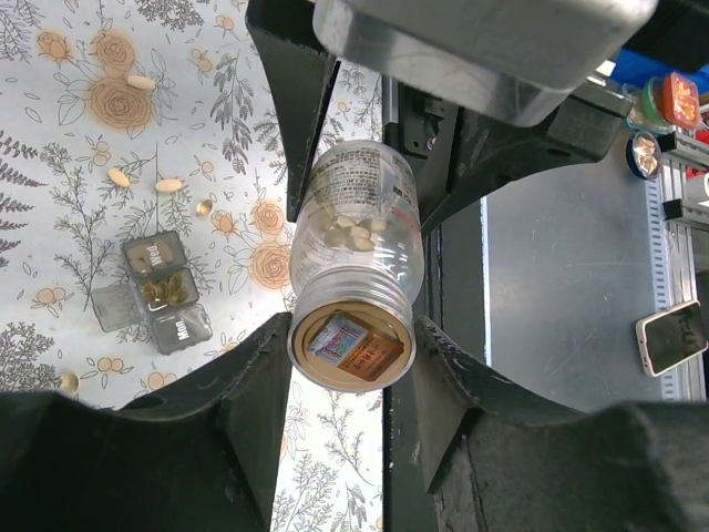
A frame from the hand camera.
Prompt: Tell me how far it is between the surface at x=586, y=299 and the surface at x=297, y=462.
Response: 42.0 cm

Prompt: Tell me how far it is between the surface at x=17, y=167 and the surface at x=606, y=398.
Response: 66.2 cm

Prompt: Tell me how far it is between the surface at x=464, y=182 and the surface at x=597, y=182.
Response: 53.6 cm

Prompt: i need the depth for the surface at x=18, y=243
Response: 29.1 cm

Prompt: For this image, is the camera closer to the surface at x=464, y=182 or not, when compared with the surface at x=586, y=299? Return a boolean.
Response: True

